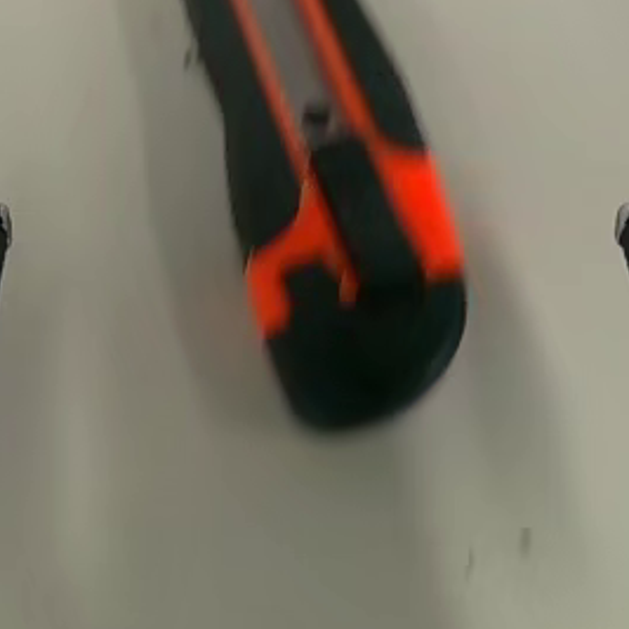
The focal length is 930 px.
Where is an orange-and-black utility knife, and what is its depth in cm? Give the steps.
Pixel: (340, 201)
Endpoints: (223, 114), (395, 67)
Size in pixels = sqrt((395 - 223)^2 + (114 - 67)^2) = 178 px
Actual size: about 2.9 cm
Distance = focal length * actual size / size in pixels = 930 * 2.9 / 178 = 15.2 cm
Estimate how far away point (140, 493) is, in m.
0.133
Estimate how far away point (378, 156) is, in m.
0.144
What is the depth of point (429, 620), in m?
0.126
